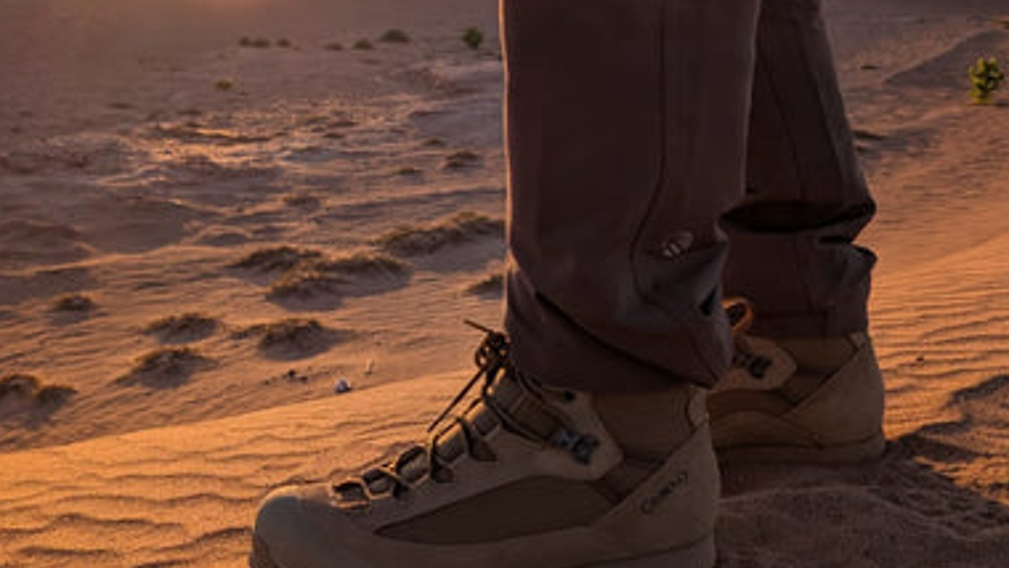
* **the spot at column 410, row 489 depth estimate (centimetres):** 100
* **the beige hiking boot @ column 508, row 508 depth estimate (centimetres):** 99
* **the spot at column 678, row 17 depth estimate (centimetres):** 88
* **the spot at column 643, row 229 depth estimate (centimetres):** 91
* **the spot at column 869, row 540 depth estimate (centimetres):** 109
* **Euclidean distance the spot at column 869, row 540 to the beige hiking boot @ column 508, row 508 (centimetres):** 27
